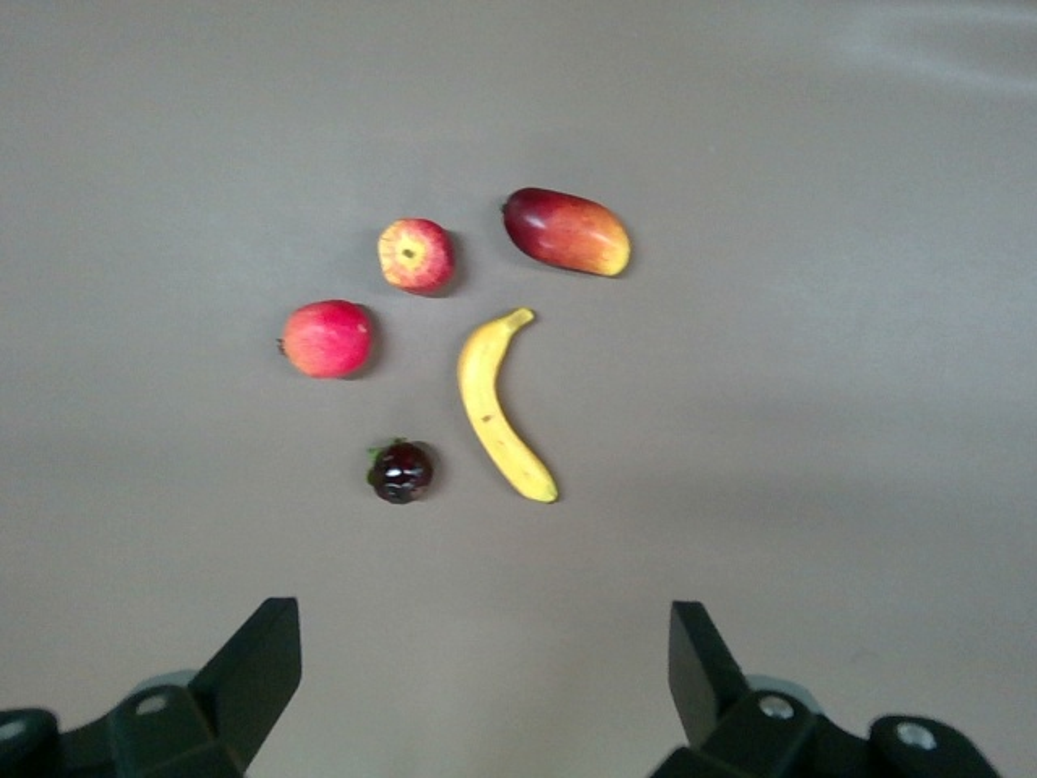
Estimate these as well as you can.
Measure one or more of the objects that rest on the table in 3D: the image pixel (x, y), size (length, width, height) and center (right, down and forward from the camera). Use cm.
1. red apple: [328, 337], [7.7, 6.8, 6.7], [-17.5, -4.9, 60.1] cm

